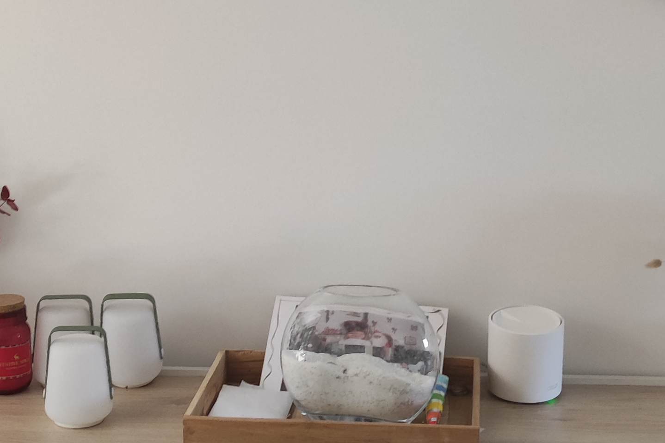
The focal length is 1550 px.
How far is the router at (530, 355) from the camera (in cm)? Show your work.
Opposite edges: (525, 305), (525, 403)
Real size: about 14.5 cm
Size in the image = 403 - 305 = 98 px
Distance = focal length * real size / size in the image = 1550 * 14.5 / 98 = 229.3 cm
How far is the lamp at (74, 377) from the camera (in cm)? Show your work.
Opposite edges: (77, 326), (77, 428)
Real size: about 14.2 cm
Size in the image = 428 - 326 = 102 px
Distance = focal length * real size / size in the image = 1550 * 14.2 / 102 = 215.8 cm
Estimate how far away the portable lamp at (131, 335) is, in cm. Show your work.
Opposite edges: (125, 294), (137, 386)
Real size: about 14.1 cm
Size in the image = sqrt((137 - 125)^2 + (386 - 294)^2) = 93 px
Distance = focal length * real size / size in the image = 1550 * 14.1 / 93 = 235.0 cm
